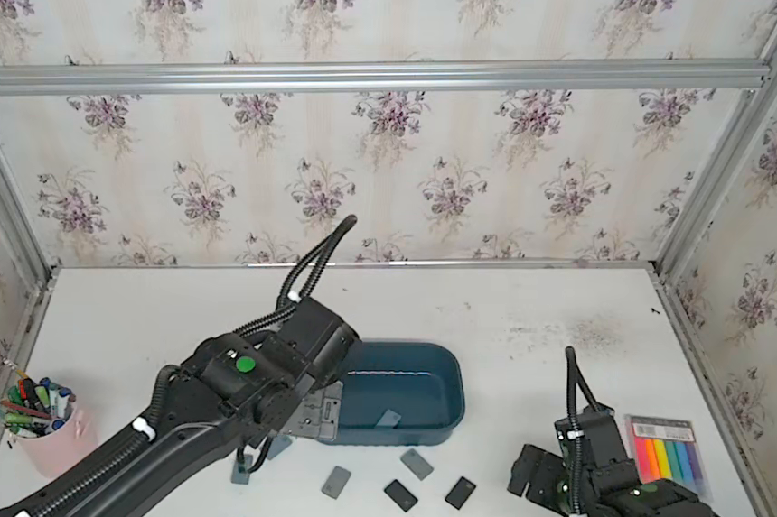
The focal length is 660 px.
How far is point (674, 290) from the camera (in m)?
1.255
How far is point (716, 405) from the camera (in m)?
1.090
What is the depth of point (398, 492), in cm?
93.6
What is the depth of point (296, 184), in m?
1.135
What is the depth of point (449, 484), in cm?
94.0
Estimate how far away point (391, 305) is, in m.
1.166
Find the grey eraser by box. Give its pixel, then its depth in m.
(416, 465), 0.964 m
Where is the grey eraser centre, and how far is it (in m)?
(338, 477), 0.950 m
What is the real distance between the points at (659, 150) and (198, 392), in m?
0.935
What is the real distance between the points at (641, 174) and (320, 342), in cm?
80.1
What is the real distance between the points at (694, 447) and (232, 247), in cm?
82.8
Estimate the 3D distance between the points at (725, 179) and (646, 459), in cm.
49.0
